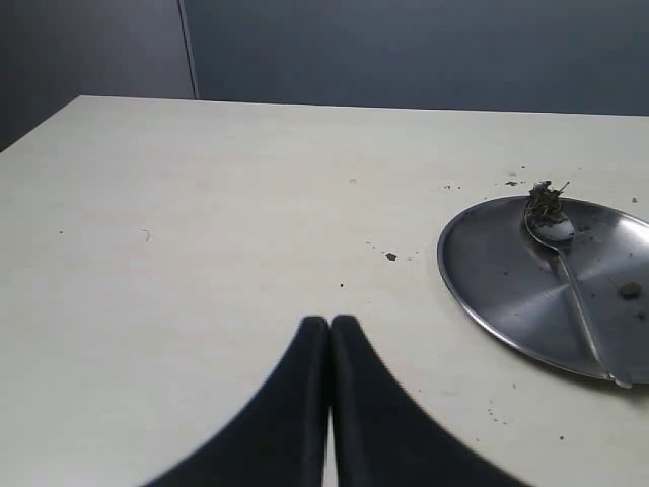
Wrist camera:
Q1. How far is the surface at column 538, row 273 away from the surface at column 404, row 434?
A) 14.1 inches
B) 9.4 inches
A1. A

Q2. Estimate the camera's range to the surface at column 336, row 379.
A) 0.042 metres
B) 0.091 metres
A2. B

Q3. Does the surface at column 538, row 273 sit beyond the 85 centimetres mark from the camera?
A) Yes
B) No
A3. B

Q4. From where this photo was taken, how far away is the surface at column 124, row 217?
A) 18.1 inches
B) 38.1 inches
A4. A

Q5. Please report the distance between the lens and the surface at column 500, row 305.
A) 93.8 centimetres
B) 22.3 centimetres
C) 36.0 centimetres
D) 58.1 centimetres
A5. C

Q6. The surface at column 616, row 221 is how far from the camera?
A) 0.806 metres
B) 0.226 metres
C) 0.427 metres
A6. C

